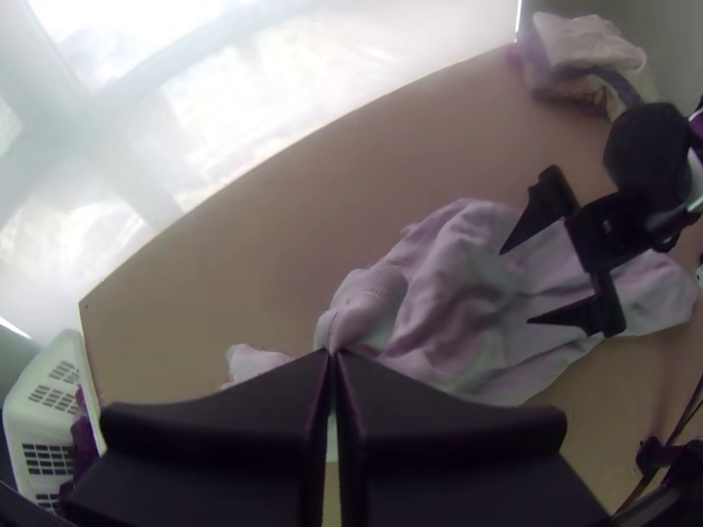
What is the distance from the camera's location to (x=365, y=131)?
0.559 metres

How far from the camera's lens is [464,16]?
0.767m

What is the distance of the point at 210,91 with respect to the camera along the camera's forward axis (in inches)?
23.92

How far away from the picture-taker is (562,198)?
0.266 meters

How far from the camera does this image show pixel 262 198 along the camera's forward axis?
0.519 m

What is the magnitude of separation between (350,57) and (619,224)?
74.0 cm

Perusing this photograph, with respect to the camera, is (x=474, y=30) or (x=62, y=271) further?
(x=474, y=30)

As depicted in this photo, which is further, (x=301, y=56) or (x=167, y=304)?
(x=301, y=56)

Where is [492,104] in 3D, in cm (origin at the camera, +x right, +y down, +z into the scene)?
(27.5, -30.5, 55.8)

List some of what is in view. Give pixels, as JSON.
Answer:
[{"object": "t-shirt", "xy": [453, 304]}]

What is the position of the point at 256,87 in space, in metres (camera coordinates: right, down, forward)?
(-0.207, -0.396, 0.658)

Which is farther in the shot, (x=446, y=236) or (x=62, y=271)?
(x=62, y=271)

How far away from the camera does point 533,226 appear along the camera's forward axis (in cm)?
29.6

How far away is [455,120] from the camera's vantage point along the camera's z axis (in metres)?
0.546

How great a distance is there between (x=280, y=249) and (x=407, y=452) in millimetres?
444

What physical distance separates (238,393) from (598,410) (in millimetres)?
432

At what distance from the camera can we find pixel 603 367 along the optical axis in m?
0.323

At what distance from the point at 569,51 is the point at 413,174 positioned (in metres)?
0.432
